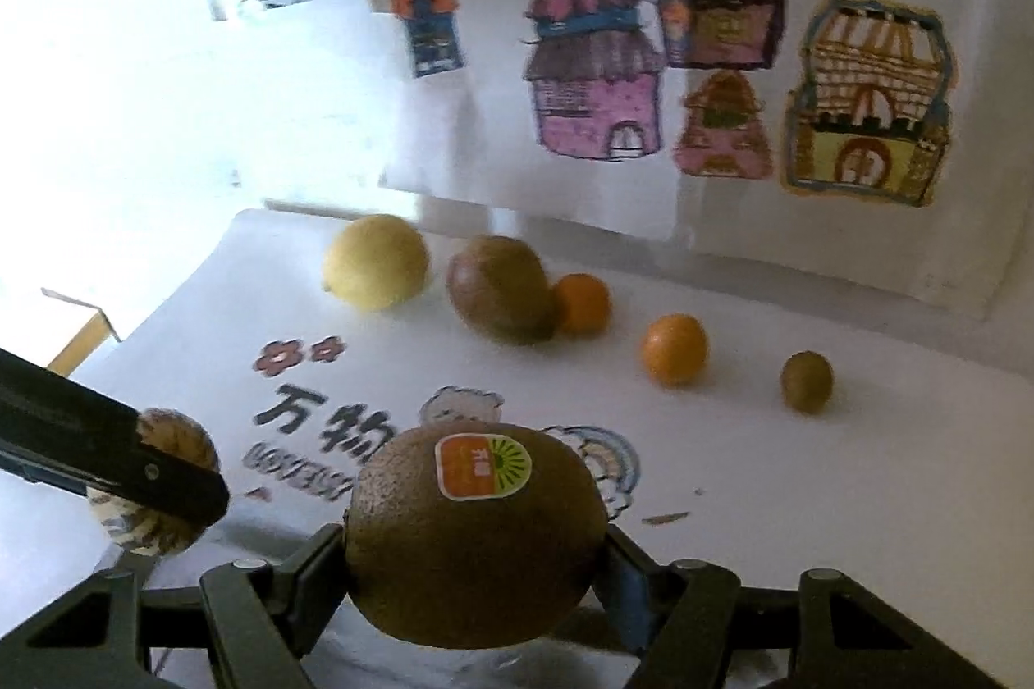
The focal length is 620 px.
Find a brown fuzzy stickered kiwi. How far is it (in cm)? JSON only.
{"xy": [477, 535], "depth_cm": 11.5}
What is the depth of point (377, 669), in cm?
21.6
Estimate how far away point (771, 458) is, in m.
0.255
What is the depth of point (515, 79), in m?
0.306
